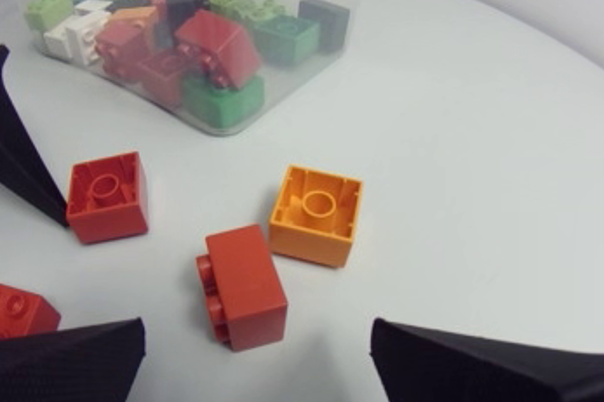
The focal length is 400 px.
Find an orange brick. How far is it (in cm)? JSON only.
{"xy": [315, 211], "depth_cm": 16.0}
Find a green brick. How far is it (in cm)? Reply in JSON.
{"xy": [221, 107], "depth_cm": 18.8}
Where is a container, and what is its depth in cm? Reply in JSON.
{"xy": [202, 18], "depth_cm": 14.6}
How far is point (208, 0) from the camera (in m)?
0.137
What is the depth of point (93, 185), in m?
0.161
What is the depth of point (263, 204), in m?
0.179
